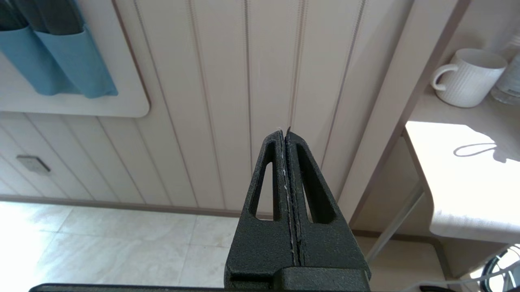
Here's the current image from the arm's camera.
What's the distance to the mug from the camera position? Reply in plain English.

The camera sees the mug at a depth of 19.7 inches.

Tell me the width of the mug in the real world. Reply in plain English.

The estimated width of the mug is 3.7 inches.

